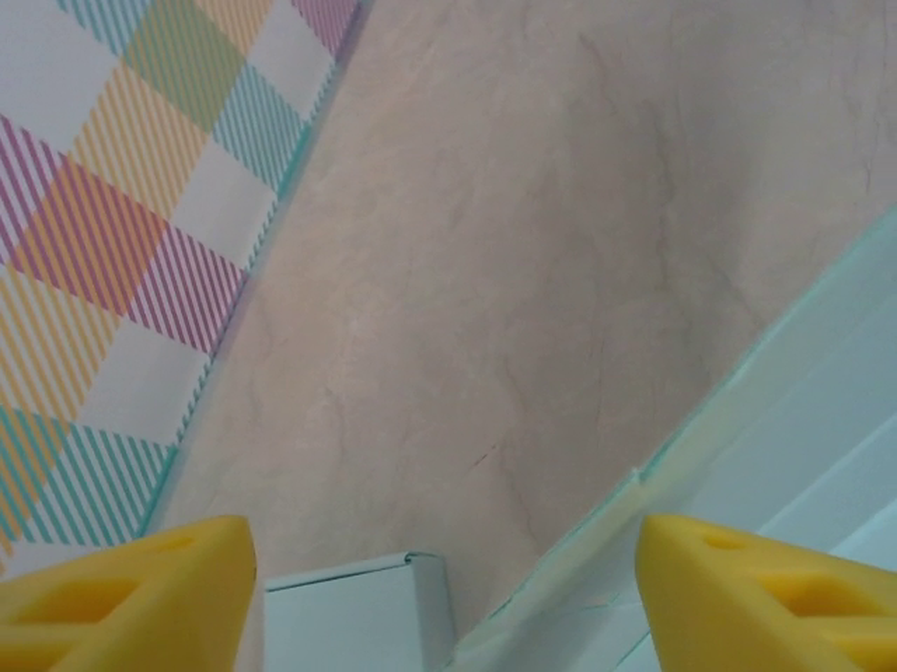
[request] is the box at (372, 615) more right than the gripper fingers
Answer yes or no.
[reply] no
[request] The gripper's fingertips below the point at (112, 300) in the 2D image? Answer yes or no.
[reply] Yes.
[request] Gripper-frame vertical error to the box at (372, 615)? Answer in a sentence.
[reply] The up/down move of the end effector in its own frame that lines it up with the box at (372, 615) is 19.3 cm down.
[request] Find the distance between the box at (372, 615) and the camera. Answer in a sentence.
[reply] The box at (372, 615) appears at a camera distance of 29.7 cm.
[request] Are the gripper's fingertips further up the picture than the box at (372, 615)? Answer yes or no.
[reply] Yes.
